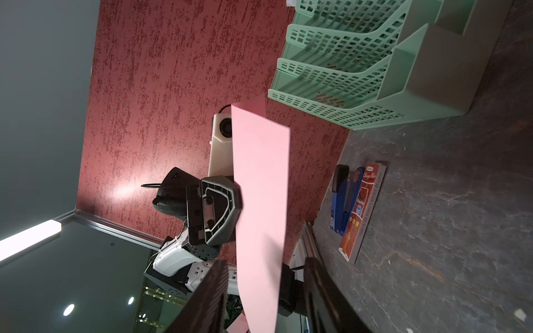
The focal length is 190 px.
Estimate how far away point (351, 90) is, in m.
0.506
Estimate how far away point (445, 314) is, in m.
0.202
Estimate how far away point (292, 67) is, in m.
0.498
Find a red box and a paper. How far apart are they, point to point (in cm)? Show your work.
Red box: at (374, 170), depth ≈ 37.7 cm
Paper: at (256, 274), depth ≈ 12.8 cm
Gap in the image plane ≈ 23.8 cm
Depth gap = 37.7 - 12.8 = 24.9 cm
Distance = sqrt(gap in the image plane^2 + depth gap^2) = sqrt(23.8^2 + 24.9^2) = 34.4 cm
